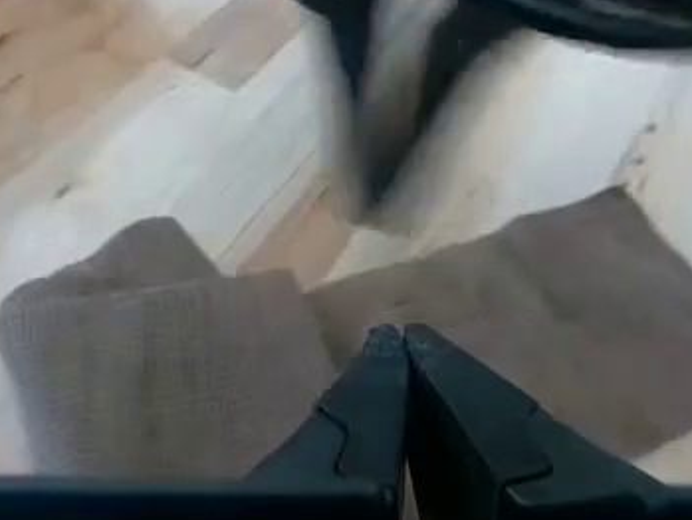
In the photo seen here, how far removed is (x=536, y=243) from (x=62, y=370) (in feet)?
0.617

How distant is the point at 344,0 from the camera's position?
161 millimetres

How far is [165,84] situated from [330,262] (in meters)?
0.124

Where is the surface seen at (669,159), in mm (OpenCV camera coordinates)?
(154, -48, 306)

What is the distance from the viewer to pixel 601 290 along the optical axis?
259 millimetres

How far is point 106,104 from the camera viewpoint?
28.8cm

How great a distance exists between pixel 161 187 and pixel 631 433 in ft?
0.664

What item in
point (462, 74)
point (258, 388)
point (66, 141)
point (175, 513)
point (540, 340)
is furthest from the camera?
point (66, 141)

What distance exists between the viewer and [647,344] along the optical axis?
24.7 cm

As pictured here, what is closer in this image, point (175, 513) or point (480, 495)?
point (175, 513)

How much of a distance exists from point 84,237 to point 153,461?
0.096 meters

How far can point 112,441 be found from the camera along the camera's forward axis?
0.201 metres

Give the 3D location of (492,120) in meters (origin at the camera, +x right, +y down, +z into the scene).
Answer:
(0.070, -0.067, 0.308)

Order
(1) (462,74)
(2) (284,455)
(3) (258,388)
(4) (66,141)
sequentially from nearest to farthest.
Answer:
(2) (284,455)
(1) (462,74)
(3) (258,388)
(4) (66,141)

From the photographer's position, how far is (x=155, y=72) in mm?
303

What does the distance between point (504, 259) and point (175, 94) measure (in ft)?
0.547

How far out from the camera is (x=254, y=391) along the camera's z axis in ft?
0.704

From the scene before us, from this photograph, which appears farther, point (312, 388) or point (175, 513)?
point (312, 388)

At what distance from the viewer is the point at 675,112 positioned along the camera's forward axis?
1.068 ft

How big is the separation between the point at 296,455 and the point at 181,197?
21.5 centimetres

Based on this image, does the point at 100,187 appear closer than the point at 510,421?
No

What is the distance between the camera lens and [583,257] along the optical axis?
0.268 m

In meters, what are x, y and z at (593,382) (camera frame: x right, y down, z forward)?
(0.090, 0.044, 0.236)
